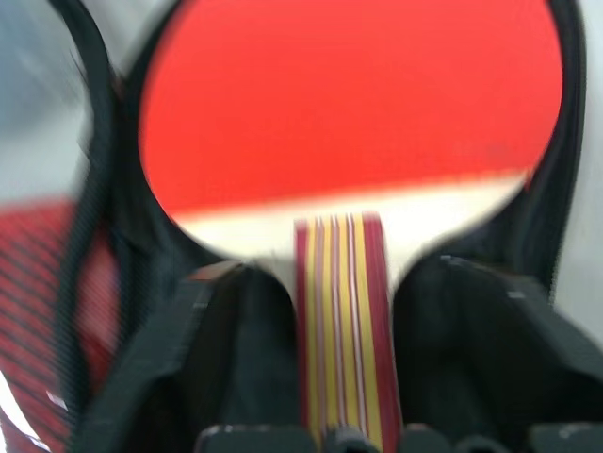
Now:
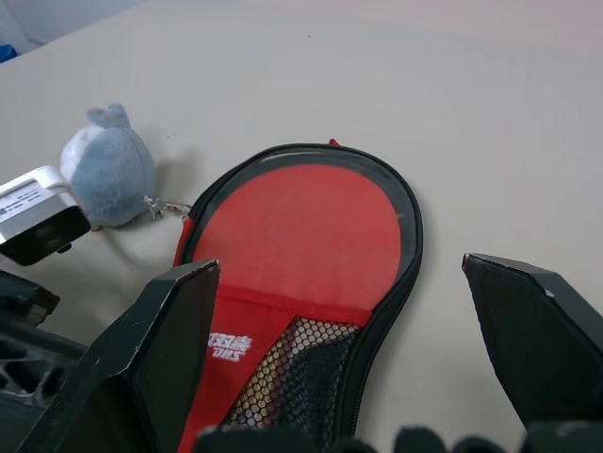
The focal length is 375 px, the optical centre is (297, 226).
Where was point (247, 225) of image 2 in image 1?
[256, 52]
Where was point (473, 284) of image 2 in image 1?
on the gripper
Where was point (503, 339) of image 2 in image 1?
on the gripper
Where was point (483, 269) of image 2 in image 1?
on the gripper
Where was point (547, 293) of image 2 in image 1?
on the gripper
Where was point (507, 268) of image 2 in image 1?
on the gripper
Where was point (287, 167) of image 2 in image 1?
out of view
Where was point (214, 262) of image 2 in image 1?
on the gripper
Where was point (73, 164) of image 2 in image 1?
out of view
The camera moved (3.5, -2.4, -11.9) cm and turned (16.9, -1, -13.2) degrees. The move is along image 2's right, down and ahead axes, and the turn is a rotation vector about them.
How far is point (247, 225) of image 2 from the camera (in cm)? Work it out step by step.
Match in image 1: (256, 52)
Lens distortion: small
Corrected for the turn = (256, 52) rotated by (-16.9, 1, 13.2) degrees = (291, 169)
Shift in y = 169 - 225 = -56 px
Pixels from centre = 169 - 226 = -57 px
Depth = (focal length * move down - pixels from centre * move ahead) / shift = (375 * (-2.4) - (-57) * (-11.9)) / (-56) = (-900 - 678.3) / (-56) = -1578.3 / (-56) = 28.2 cm
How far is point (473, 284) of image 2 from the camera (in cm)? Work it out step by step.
Match in image 1: it moves with the camera, so can't triangulate
Depth by eye ≈ 9.8 cm
